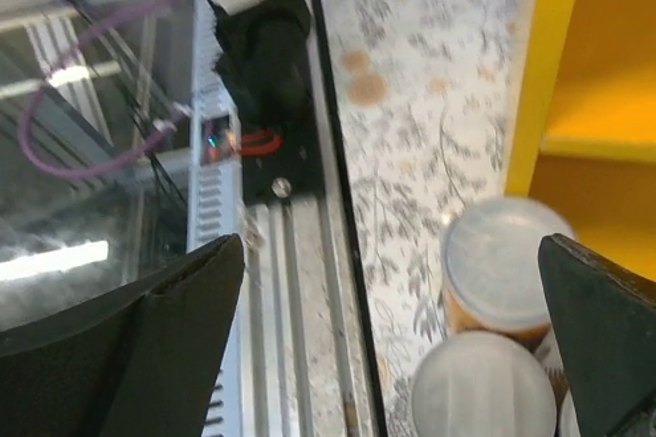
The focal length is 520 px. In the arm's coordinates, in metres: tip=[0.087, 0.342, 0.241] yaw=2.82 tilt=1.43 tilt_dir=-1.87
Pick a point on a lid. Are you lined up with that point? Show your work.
Lid: at (483, 399)
Spot straight below the gripper: (422, 349)
Gap right in the image: about 0.027 m
Gap up in the image: about -0.024 m
Image right, in the arm's axes = (cos(yaw), sin(yaw)) = (cos(2.82), sin(2.82)) = (-0.949, 0.316)
Image up, in the arm's axes = (-sin(yaw), cos(yaw)) = (-0.316, -0.949)
Move = gap right * image right + gap up * image up = 0.027 * (-0.949, 0.316) + (-0.024) * (-0.316, -0.949) = (-0.018, 0.031) m
Target = tip + move = (0.087, 0.342) + (-0.018, 0.031) = (0.069, 0.373) m
Length of the move = sqrt((-0.018)^2 + 0.031^2) = 0.036 m
Lined up (within 0.02 m)? 0.036 >= 0.02, so no
